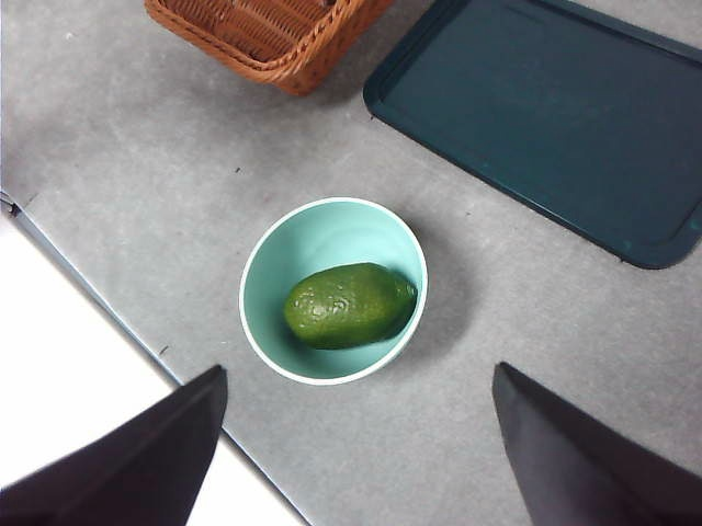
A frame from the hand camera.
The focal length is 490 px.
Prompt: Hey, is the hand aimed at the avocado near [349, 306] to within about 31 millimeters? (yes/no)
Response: No.

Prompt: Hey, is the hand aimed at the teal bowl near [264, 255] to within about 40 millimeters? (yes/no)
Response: No.

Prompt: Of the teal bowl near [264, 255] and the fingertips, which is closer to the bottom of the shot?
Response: The fingertips.

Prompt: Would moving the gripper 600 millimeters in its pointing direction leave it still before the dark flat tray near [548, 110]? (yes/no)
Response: No.

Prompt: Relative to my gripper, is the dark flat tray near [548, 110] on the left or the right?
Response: Right.

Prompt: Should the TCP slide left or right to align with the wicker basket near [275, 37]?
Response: Left.

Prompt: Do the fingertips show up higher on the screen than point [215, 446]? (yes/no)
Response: Yes.

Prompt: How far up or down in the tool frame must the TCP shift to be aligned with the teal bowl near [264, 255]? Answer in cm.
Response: Down: 4.2 centimeters.

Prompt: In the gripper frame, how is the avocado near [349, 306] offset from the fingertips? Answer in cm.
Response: Left: 0.7 centimeters, then down: 6.1 centimeters, then forward: 16.5 centimeters.

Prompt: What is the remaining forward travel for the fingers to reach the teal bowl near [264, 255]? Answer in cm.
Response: 20.0 centimeters.

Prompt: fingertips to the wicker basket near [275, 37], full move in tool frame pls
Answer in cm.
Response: Left: 7.7 centimeters, then up: 9.9 centimeters, then forward: 39.5 centimeters.

